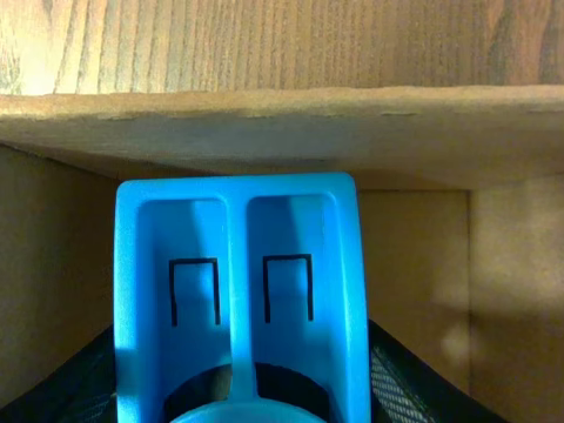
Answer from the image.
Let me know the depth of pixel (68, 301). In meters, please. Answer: Roughly 0.092 m
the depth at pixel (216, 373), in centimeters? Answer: Roughly 7.8 cm
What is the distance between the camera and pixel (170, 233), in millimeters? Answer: Roughly 81 mm
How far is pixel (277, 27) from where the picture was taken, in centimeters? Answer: Roughly 15.7 cm
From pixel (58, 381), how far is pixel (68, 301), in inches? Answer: Roughly 1.4 in
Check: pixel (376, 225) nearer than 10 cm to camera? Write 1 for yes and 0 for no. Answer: 0
